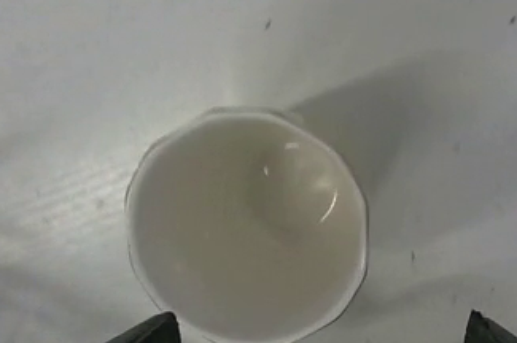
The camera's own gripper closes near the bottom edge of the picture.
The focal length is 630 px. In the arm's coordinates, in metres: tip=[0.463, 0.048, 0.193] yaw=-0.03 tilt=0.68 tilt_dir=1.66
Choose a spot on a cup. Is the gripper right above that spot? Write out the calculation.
Cup: pixel (245, 213)
Going straight down, the gripper lands at: (348, 265)
Error right in the image ≈ -0.061 m
Error up in the image ≈ 0.004 m
Image right, in the arm's axes = (cos(yaw), sin(yaw)) = (cos(-0.03), sin(-0.03)) = (1.000, -0.030)
Image up, in the arm's axes = (-sin(yaw), cos(yaw)) = (0.030, 1.000)
Move = error right · image right + error up · image up = -0.061 · (1.000, -0.030) + 0.004 · (0.030, 1.000) = (-0.061, 0.006) m
Target = tip + move = (0.463, 0.048) + (-0.061, 0.006) = (0.402, 0.054) m
Length of the move = √((-0.061)² + 0.006²) = 0.061 m
Lined up (within 0.02 m)? 0.061 ≥ 0.02, so no
